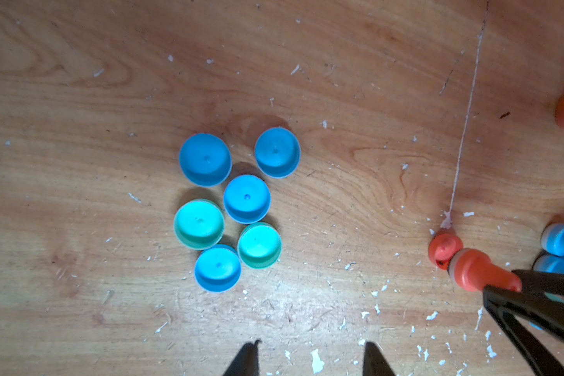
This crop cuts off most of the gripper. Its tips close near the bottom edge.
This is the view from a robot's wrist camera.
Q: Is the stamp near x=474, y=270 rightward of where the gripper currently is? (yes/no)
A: Yes
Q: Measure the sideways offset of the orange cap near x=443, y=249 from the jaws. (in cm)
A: Right 10.2 centimetres
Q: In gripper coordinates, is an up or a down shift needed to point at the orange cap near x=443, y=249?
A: Down
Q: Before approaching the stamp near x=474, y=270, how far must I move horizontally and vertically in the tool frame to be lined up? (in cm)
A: Right 11.3 centimetres, then down 2.7 centimetres
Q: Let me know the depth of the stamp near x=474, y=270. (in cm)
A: 17.6 centimetres
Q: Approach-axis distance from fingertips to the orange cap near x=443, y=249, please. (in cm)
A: 9.9 centimetres
